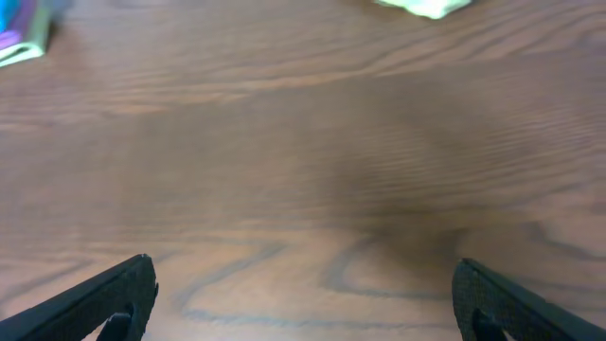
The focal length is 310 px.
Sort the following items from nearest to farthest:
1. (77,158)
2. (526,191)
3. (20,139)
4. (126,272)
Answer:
(126,272)
(526,191)
(77,158)
(20,139)

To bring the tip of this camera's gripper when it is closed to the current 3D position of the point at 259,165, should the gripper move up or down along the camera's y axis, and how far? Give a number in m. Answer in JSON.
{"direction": "up", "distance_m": 0.039}

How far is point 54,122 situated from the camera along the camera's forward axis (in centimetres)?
39.7

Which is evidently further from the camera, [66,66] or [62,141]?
[66,66]

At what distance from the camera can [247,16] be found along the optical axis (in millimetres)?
431

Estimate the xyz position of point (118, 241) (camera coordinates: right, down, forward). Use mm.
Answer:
(-182, 72, 305)

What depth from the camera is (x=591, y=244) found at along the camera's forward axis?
0.238 meters

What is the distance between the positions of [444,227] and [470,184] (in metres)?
0.049

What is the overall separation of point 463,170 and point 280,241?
17.9 centimetres

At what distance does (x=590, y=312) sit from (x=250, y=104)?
34.8 cm

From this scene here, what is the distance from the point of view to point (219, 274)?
274mm

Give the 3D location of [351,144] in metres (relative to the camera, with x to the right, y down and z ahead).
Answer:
(0.052, -0.025, 0.312)

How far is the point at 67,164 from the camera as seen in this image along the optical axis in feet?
1.186

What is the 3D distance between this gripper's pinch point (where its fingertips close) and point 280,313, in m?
0.178

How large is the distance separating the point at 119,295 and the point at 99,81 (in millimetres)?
438

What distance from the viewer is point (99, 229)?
12.38 inches

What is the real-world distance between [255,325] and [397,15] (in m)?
0.382

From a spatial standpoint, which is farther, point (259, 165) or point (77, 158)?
point (77, 158)

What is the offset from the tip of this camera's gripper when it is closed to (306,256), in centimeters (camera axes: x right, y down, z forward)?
(0.6, 4.1, 17.4)

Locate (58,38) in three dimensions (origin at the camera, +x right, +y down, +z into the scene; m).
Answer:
(-0.384, -0.207, 0.482)

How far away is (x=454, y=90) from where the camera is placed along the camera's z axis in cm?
32.1

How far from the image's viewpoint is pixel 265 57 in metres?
0.388

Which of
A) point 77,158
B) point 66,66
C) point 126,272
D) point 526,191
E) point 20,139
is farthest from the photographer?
point 66,66

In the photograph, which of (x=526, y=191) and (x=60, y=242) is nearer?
(x=526, y=191)

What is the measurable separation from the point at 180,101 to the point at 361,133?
0.224 metres

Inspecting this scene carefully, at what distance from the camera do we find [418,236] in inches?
10.30

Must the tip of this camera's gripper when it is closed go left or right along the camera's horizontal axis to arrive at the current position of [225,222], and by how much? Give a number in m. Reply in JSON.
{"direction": "left", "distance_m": 0.071}
